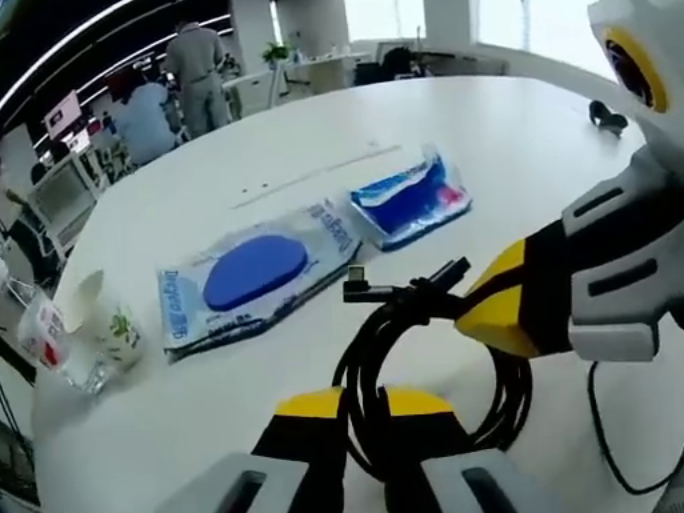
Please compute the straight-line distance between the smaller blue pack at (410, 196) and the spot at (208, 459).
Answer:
About 30.9 centimeters.
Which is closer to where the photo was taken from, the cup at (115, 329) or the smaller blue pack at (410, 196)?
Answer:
Pretty sure it's the cup.
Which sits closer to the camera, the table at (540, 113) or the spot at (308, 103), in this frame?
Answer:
That would be the table at (540, 113).
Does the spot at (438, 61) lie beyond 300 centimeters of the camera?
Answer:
No.
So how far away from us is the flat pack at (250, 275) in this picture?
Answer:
Its depth is about 26.3 centimeters.
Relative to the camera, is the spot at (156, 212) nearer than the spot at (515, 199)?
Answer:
No.
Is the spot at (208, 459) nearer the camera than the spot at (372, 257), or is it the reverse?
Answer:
The spot at (208, 459) is nearer.
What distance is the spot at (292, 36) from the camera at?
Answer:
It's about 439.1 centimeters away.
